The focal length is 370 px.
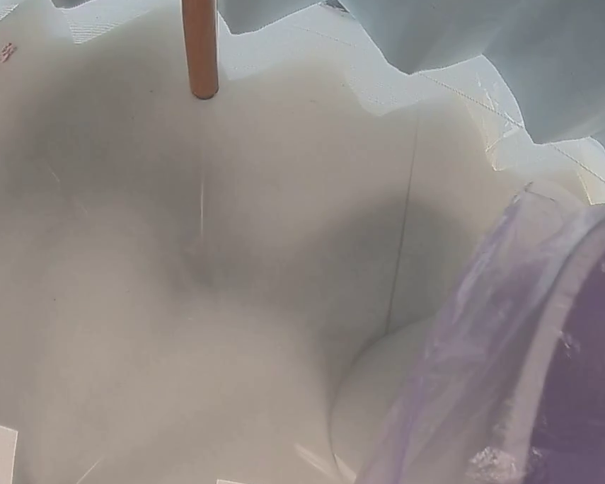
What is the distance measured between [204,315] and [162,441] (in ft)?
0.361

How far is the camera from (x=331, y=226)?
1.149 ft

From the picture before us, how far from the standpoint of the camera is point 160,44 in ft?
1.273

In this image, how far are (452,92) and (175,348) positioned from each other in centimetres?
43.8

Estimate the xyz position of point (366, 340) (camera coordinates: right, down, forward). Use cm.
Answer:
(5.8, 8.7, 31.9)

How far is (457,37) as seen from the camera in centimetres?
35.2

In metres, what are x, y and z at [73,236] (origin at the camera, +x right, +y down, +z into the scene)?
(-0.200, -0.013, 0.301)

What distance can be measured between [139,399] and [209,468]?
8.1cm

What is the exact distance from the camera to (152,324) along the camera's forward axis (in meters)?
0.289

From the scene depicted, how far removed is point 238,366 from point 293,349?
0.162ft

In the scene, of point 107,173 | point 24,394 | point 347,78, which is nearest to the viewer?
point 24,394

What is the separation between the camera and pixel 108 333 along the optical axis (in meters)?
0.279

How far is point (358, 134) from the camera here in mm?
392

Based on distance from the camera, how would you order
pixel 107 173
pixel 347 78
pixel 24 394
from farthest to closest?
pixel 347 78, pixel 107 173, pixel 24 394

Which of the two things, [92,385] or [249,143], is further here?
[249,143]

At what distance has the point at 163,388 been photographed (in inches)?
10.72

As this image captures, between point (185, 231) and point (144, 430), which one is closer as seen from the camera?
point (144, 430)

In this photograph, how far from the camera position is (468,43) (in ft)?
1.226

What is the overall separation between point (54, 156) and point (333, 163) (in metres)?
0.270

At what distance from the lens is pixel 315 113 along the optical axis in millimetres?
391

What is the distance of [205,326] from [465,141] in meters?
0.361

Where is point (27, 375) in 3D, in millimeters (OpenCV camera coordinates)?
(-233, 97, 253)

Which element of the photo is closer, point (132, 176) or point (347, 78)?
point (132, 176)
